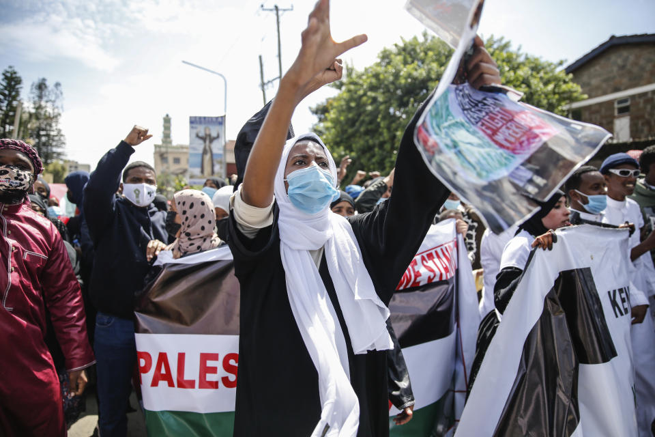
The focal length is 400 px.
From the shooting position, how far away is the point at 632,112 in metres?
20.2

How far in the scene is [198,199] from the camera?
105 inches

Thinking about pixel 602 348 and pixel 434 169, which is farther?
pixel 602 348

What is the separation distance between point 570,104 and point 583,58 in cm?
261

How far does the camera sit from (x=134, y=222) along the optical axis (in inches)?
116

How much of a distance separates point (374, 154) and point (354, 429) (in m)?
16.0

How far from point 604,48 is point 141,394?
85.0 ft

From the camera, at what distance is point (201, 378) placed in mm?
2531

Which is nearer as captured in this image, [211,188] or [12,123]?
[211,188]

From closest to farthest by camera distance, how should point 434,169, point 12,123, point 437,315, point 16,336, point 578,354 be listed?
point 434,169 < point 16,336 < point 578,354 < point 437,315 < point 12,123

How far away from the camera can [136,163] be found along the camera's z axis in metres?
3.27

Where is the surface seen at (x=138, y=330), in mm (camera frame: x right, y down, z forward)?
(-1222, 720, 2596)

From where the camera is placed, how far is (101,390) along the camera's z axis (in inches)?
107

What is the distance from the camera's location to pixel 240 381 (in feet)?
4.92

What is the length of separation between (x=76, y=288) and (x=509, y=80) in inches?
678

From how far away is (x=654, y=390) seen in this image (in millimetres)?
3221

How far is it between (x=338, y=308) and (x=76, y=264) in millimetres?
2740

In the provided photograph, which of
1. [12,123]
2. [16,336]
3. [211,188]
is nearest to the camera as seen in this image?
[16,336]

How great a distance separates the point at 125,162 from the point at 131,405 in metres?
2.83

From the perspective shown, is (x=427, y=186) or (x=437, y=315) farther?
(x=437, y=315)

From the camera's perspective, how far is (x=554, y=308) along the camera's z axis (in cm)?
242

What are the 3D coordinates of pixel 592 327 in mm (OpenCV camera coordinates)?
(1589, 652, 2412)

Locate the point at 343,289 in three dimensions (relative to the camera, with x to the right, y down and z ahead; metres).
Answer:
(0.06, 0.27, 1.53)
